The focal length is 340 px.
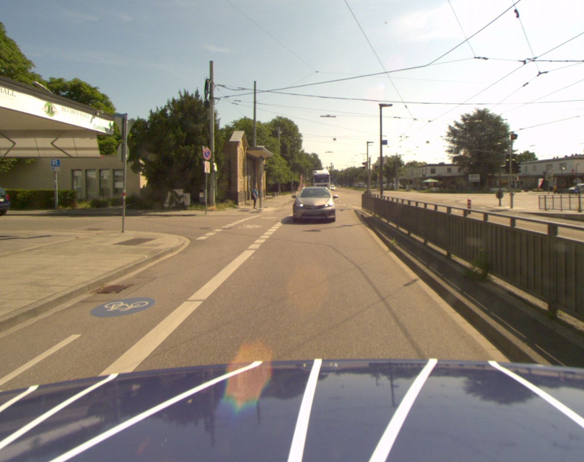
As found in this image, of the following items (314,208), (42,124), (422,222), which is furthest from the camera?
(314,208)

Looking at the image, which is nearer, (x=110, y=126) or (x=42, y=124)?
(x=42, y=124)

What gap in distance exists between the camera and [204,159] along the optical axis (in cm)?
1989

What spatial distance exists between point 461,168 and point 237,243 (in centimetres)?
7527

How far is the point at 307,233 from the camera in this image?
1166 cm

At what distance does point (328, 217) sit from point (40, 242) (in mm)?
8985

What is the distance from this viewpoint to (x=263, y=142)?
126 feet

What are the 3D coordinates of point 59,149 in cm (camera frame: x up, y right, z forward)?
(242, -671, 1025)

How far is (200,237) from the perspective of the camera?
11180 mm

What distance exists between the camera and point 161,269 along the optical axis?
7.52 m

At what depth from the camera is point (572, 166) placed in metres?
62.5

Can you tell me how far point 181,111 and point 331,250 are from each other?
1540 centimetres

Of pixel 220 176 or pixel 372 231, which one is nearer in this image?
pixel 372 231

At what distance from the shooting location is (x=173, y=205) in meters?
19.5

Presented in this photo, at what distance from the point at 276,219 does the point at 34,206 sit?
548 inches

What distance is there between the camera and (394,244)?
8.54 metres

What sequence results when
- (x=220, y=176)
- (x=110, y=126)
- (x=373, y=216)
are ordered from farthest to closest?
(x=220, y=176) → (x=373, y=216) → (x=110, y=126)

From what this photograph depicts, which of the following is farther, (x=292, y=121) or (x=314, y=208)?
(x=292, y=121)

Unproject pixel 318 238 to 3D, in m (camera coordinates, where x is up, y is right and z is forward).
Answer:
(-0.21, 0.85, 10.51)

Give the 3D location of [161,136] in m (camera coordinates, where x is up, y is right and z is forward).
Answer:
(5.29, -7.18, 19.10)

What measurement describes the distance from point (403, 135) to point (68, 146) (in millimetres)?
22547

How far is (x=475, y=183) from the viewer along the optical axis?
73.7 meters

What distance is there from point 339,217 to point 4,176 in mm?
23973
